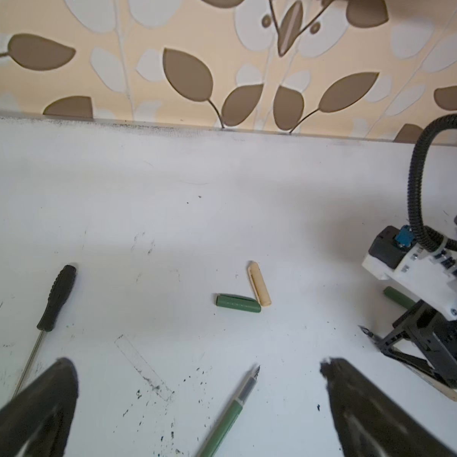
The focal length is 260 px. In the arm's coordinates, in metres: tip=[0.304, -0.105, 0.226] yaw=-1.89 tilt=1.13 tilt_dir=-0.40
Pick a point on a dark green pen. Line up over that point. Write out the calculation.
Dark green pen: pixel (232, 411)
Going straight down, the gripper lands at: (168, 416)
Error right in the image: about 0.066 m
Error up in the image: about 0.003 m
Image right, in the arm's axes = (cos(yaw), sin(yaw)) = (cos(-1.89), sin(-1.89)) = (-0.314, -0.949)
Image up, in the arm's axes = (-sin(yaw), cos(yaw)) = (0.949, -0.314)
Move = error right * image right + error up * image up = 0.066 * (-0.314, -0.949) + 0.003 * (0.949, -0.314) = (-0.018, -0.064) m
Target = tip + move = (0.304, -0.105) + (-0.018, -0.064) = (0.286, -0.169) m
Distance to move = sqrt((-0.018)^2 + (-0.064)^2) = 0.066 m
Lined up before moving (within 0.02 m)? 0.066 >= 0.02, so no
